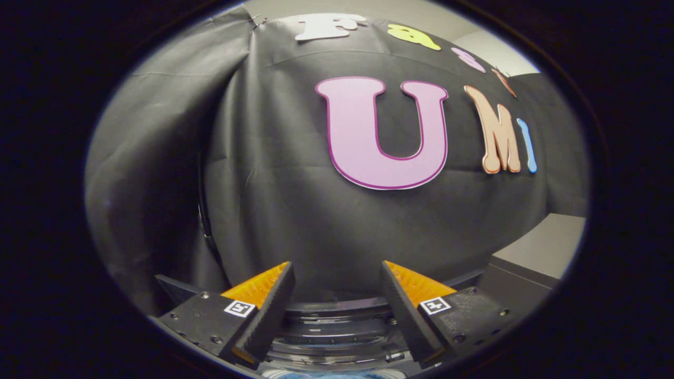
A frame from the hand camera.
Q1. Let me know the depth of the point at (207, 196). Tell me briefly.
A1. The point at (207, 196) sits about 27.5 centimetres away.

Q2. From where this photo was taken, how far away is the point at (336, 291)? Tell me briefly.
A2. That's 34.5 centimetres.

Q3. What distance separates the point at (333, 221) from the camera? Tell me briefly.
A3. 33.1 centimetres.

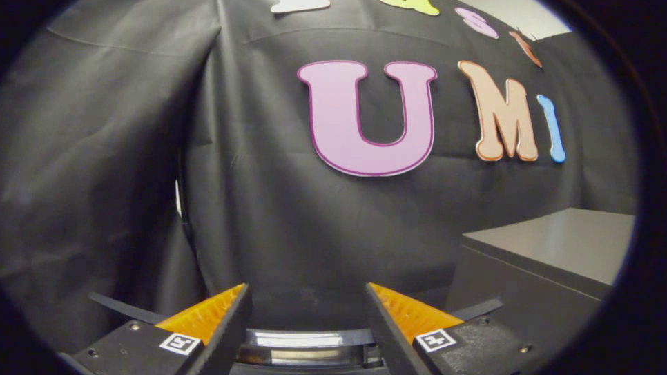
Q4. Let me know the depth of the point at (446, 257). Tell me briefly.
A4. The point at (446, 257) sits about 46.8 centimetres away.

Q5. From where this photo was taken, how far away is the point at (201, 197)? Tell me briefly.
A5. That's 40.2 centimetres.

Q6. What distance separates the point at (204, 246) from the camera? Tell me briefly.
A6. 40.9 centimetres.

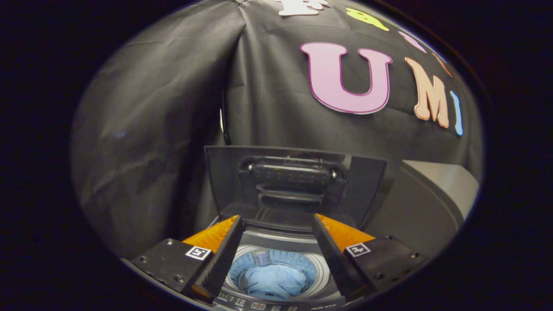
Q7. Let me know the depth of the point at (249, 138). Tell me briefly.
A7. The point at (249, 138) sits about 46.1 centimetres away.

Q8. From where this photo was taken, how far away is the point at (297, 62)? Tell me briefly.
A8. That's 34.2 centimetres.

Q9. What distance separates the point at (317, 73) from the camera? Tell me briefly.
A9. 34.2 centimetres.

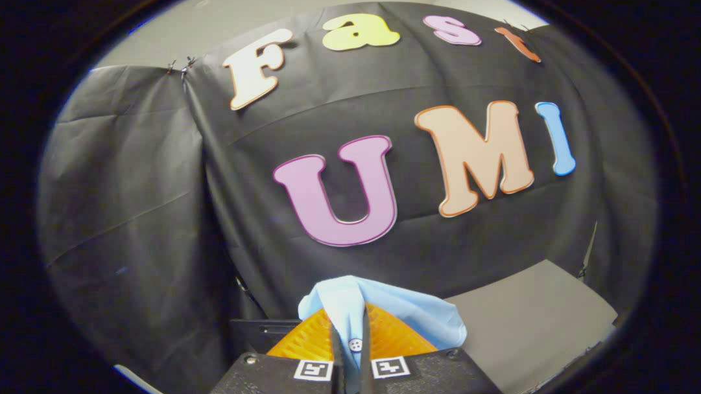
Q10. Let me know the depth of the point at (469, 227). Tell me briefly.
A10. The point at (469, 227) sits about 49.3 centimetres away.

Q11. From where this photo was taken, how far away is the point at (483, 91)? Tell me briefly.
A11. That's 41.8 centimetres.

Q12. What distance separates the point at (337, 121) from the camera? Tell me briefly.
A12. 47.9 centimetres.

